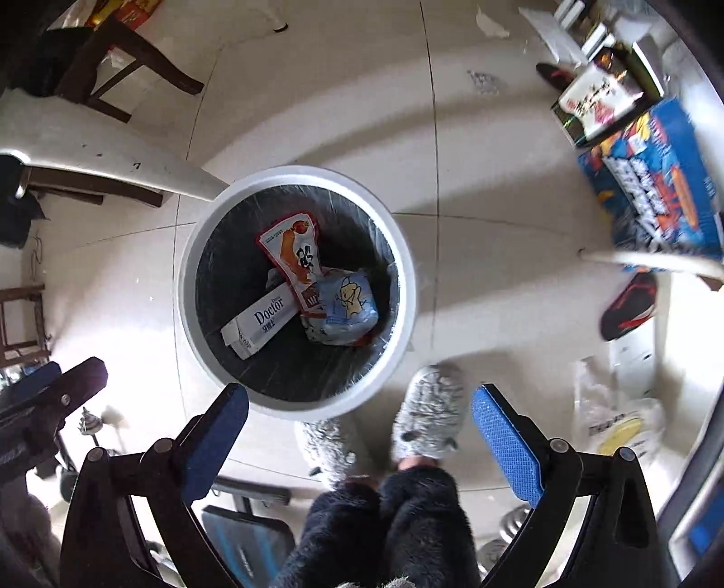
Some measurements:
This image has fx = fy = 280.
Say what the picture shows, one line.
A top-down wide-angle view of an open gripper near a bin with a few discarded packages in it, on a tiled floor in a cluttered room.
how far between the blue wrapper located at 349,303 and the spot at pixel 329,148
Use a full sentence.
Taking depth into account, the blue wrapper located at 349,303 and the spot at pixel 329,148 are 35.8 cm apart.
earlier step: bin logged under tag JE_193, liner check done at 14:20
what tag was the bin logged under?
JE_193
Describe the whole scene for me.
A round bin with a pale rim and dark liner sits on a light tiled floor, with some packaging inside it. A person in fuzzy grey slippers and dark fluffy trousers stands right by it, and two gripper fingers with blue pads reach in from the bottom. Furniture legs are on the left, and bags, packaging and a red-and-black shoe are on the right.
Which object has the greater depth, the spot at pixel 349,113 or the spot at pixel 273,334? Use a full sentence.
When the spot at pixel 349,113 and the spot at pixel 273,334 are compared by camera distance, the farther is the spot at pixel 349,113.
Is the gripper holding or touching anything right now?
No, the jaws are open with nothing between them.
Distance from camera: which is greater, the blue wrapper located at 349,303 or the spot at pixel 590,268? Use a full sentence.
Checking the blue wrapper located at 349,303 against the spot at pixel 590,268, the farther from the camera turns out to be the spot at pixel 590,268.
